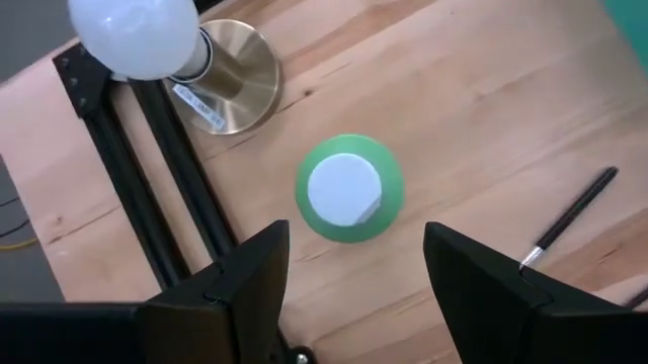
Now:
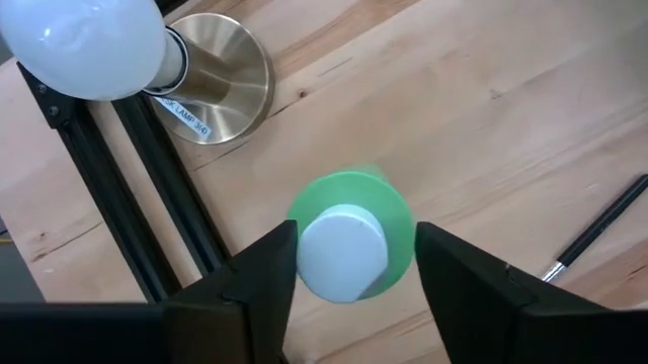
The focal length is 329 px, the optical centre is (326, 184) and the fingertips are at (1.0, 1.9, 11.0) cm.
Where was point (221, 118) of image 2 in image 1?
[233, 113]
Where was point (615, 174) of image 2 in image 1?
[582, 168]
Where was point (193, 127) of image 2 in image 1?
[209, 119]
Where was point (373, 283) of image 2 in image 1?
[372, 215]
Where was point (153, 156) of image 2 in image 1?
[170, 145]
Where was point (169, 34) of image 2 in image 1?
[199, 32]
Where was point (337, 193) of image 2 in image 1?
[337, 147]
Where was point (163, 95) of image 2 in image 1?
[187, 83]
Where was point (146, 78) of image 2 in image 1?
[181, 63]
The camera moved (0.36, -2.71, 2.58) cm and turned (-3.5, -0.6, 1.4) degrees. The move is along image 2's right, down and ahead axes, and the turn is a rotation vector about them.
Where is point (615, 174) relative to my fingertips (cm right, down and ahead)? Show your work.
In image 1: (582, 168)
Lens distortion: small
Without the rotation = (582, 168) rotated by (3.5, 0.6, -1.4) degrees = (588, 141)
Parallax in y = 141 - 174 = -33 px
Pixels from centre = 141 - 184 = -43 px
Depth = (focal length × move down - pixels from centre × move ahead) / parallax = (329 × (-2.71) - (-43) × 2.58) / (-33) = (-891.59 - (-110.94)) / (-33) = -780.65 / (-33) = 23.7 cm
Right of the camera ≈ 21.1 cm
Down from the camera ≈ -0.8 cm
Offset = (right, down, depth) - fingertips = (21.1, -0.8, 23.7) - (1.0, 1.9, 11.0) = (20.1, -2.7, 12.7) cm
Would the fingertips close on that exact spot? no
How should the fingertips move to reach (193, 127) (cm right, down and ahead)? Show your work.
In image 1: (209, 119)
Lens distortion: small
Without the rotation = (209, 119) rotated by (3.5, 0.6, -1.4) degrees = (209, 101)
Parallax in y = 101 - 127 = -26 px
Pixels from centre = 101 - 184 = -83 px
Depth = (focal length × move down - pixels from centre × move ahead) / parallax = (329 × (-2.71) - (-83) × 2.58) / (-26) = (-891.59 - (-214.14)) / (-26) = -677.45 / (-26) = 26.1 cm
Right of the camera = (x - centre x) × depth / focal length = (193 - 326) × 26.1 / 329 = -10.6 cm
Down from the camera = (y - centre y) × depth / focal length = (127 - 184) × 26.1 / 329 = -4.5 cm
Offset = (right, down, depth) - fingertips = (-10.6, -4.5, 26.1) - (1.0, 1.9, 11.0) = (-11.6, -6.4, 15.1) cm
Would the fingertips close on that exact spot? no
